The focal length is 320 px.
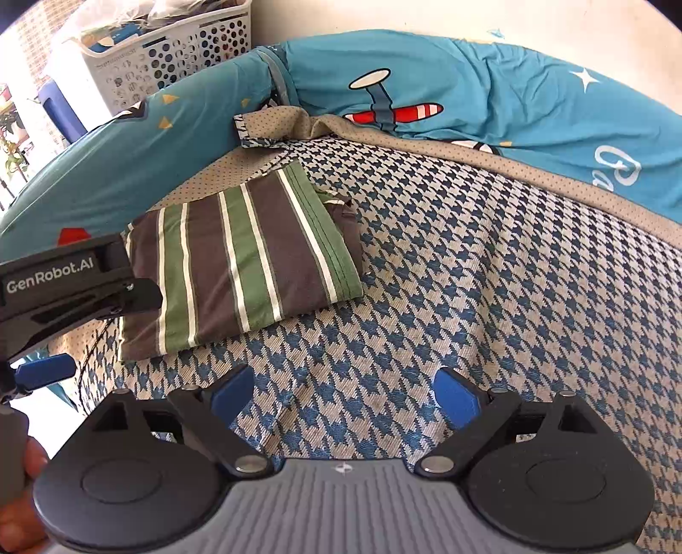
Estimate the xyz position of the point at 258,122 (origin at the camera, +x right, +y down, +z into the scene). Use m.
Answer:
(-0.134, -0.276, 0.438)

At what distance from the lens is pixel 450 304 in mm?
267

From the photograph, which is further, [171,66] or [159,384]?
[171,66]

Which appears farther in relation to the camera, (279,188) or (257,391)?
(279,188)

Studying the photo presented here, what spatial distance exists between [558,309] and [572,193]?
20.4 centimetres

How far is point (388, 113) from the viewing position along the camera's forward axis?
43.9 centimetres

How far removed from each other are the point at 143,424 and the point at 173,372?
0.669 feet

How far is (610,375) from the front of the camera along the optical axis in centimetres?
20.1

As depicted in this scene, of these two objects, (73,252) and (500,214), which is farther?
(500,214)

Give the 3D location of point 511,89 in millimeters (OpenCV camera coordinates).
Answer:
(231, -282, 321)

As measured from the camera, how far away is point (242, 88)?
41.4cm

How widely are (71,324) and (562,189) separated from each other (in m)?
0.50

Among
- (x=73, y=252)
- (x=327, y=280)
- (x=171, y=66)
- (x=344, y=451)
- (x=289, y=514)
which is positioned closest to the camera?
(x=289, y=514)

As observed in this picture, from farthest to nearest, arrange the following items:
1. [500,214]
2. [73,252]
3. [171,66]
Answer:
[171,66] > [500,214] > [73,252]

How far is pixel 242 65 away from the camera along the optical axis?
0.41 m

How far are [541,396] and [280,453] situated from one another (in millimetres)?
203

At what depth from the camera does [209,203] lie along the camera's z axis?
1.126 feet

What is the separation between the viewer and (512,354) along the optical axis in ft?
0.76

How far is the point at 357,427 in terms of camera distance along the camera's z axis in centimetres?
20.9

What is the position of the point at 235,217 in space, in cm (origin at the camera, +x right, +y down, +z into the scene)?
(-11.6, -8.5, 32.5)

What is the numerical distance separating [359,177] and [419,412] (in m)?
0.30

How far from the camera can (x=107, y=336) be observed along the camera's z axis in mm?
270

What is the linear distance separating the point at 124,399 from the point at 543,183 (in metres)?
0.47
